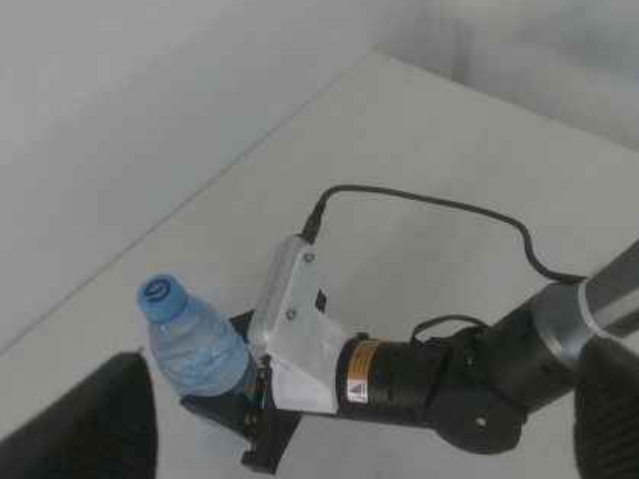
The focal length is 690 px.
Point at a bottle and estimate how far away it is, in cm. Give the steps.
Location: (200, 351)
Endpoints: (148, 280), (227, 390)
Span in pixels = √((227 - 148)² + (390 - 280)²) = 135 px
Physical span ≈ 9.9 cm
Depth = focal length · physical span / span in pixels = 690 · 9.9 / 135 = 50.6 cm
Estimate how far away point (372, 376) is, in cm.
45.2
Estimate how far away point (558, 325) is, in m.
0.373
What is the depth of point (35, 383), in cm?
66.5
